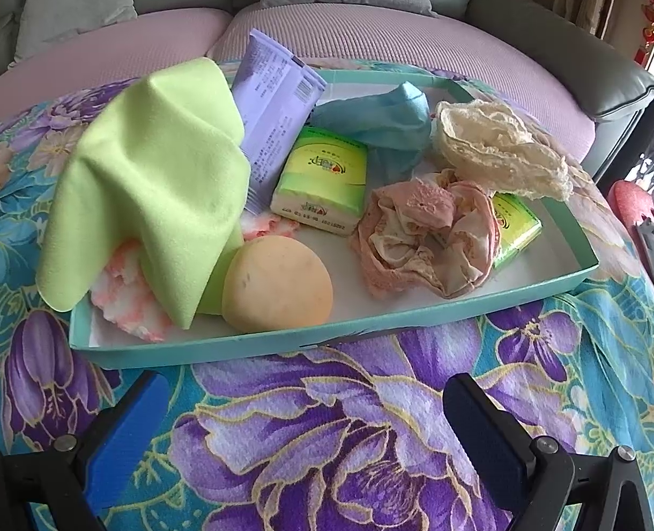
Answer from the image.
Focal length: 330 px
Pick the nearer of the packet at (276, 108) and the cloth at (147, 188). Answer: Going with the cloth.
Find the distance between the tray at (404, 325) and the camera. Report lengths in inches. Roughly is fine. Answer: Maybe 6 inches.
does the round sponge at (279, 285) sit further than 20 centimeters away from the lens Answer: No
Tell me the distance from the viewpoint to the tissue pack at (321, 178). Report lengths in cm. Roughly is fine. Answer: 17 centimeters, roughly.
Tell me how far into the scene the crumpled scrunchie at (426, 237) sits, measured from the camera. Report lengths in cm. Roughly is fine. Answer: Maybe 16 centimeters.
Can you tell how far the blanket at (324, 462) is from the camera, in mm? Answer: Roughly 121 millimeters.
